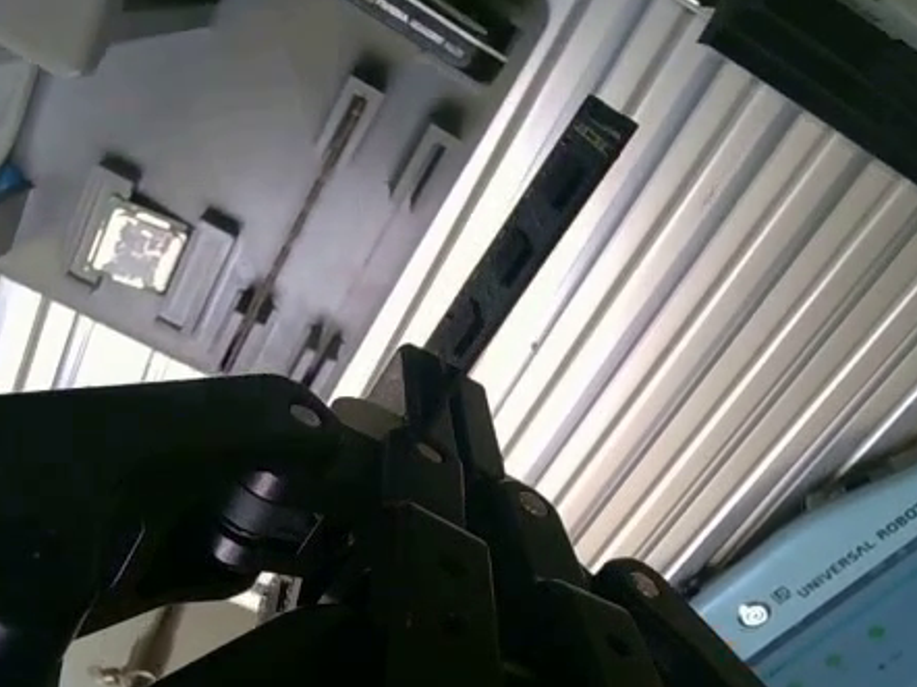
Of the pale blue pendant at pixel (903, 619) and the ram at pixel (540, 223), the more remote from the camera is the pale blue pendant.
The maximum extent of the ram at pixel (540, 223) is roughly 5.1cm.
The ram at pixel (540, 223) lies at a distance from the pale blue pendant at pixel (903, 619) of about 40.3cm.
